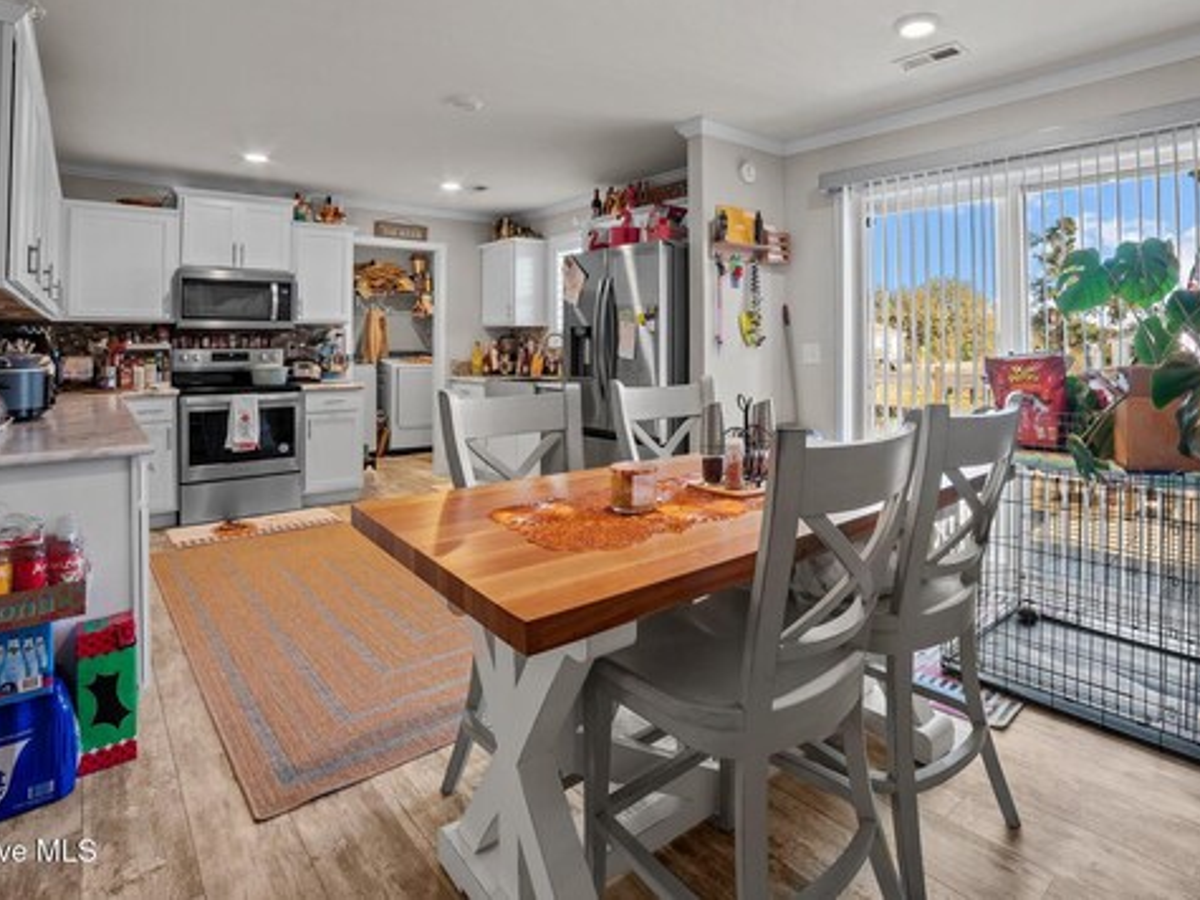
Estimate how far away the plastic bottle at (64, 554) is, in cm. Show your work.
Edges: (62, 515), (68, 583)
Actual span ≈ 17.5 cm
Apparent span = sqrt((68 - 62)^2 + (583 - 515)^2) = 68 px
Focal length ≈ 710 px
Depth = focal length * actual span / apparent span = 710 * 17.5 / 68 = 182.7 cm
